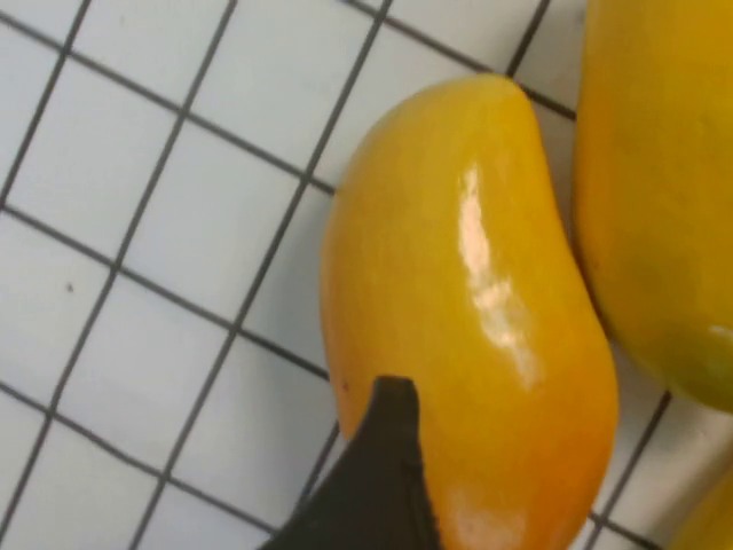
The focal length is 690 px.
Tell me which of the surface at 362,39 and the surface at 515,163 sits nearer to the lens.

The surface at 515,163

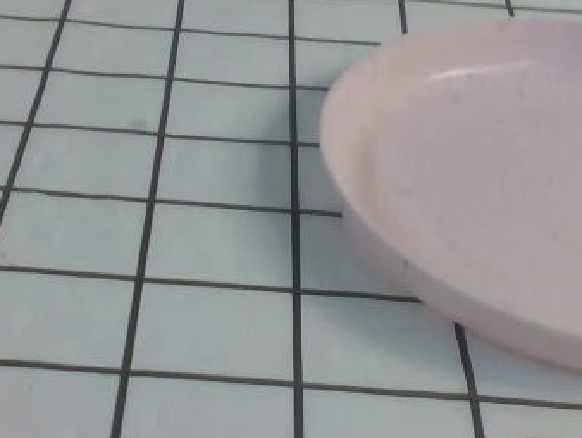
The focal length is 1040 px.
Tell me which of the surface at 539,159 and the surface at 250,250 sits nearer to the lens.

The surface at 250,250

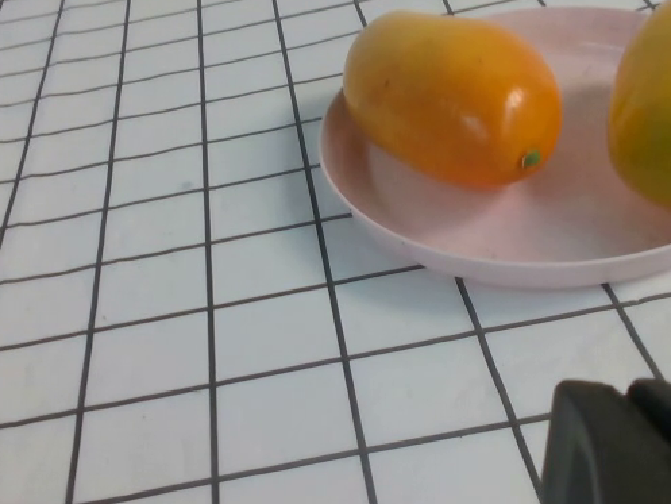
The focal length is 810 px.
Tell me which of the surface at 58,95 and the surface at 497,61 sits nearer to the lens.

The surface at 497,61

